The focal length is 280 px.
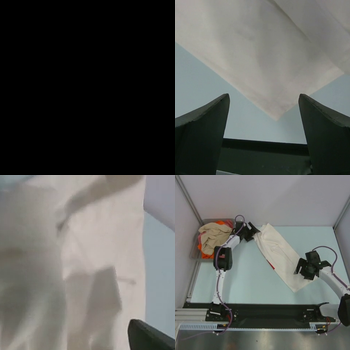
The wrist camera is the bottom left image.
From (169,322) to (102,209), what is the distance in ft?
0.966

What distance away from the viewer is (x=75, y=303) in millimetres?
201

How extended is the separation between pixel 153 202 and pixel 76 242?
155mm

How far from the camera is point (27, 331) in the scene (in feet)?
0.472

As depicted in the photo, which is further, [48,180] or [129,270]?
[129,270]

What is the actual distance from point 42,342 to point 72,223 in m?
0.086

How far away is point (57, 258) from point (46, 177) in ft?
0.184

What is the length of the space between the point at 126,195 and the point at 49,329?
0.425ft

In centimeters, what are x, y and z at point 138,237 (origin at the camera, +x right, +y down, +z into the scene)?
(4.7, -2.3, 27.5)

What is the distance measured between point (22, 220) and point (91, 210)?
0.237 feet

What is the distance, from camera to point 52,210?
0.554 ft

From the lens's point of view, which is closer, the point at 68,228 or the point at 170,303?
the point at 68,228

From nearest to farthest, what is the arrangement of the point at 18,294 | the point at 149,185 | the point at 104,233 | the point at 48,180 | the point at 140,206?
the point at 18,294
the point at 48,180
the point at 104,233
the point at 140,206
the point at 149,185

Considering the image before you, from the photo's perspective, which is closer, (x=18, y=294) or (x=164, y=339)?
(x=164, y=339)

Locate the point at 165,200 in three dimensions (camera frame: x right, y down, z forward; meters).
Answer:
(0.082, -0.066, 0.317)

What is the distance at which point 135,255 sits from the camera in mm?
281

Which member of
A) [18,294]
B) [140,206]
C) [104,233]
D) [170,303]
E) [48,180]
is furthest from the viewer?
[170,303]

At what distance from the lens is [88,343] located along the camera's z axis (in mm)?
201

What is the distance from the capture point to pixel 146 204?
329 millimetres

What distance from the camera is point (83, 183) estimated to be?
21.1 cm

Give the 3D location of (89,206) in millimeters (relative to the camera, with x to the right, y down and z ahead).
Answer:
(0, -40, 207)

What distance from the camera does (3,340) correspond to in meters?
0.138

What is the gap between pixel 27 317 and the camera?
14.2cm
